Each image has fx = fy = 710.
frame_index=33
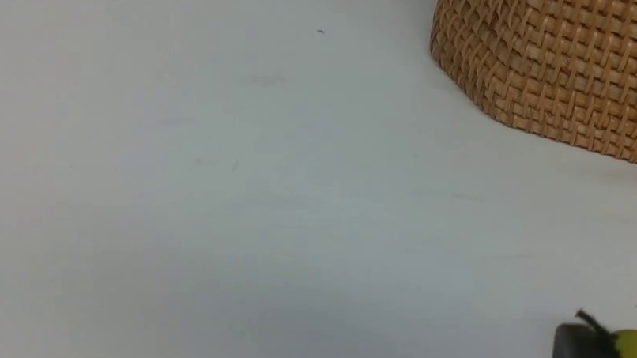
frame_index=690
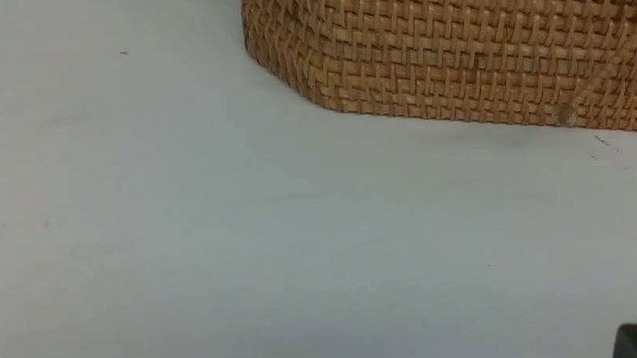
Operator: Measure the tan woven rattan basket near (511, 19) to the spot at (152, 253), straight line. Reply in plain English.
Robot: About 16.8 cm apart.
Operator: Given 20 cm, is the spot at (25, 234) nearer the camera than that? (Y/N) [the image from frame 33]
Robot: N
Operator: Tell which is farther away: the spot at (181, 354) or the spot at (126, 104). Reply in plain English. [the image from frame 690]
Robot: the spot at (126, 104)
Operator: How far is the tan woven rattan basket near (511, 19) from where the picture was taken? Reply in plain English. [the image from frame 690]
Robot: The camera is 28.7 cm from the tan woven rattan basket near (511, 19).
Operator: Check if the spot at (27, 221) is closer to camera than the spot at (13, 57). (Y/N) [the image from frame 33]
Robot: Y
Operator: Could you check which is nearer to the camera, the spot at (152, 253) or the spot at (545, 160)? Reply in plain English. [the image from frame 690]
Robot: Closer: the spot at (152, 253)
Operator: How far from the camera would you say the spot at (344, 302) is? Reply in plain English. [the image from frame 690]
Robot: About 25.6 cm.
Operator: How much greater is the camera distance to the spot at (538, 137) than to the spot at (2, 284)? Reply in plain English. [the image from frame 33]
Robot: Depth difference is 8.6 cm.
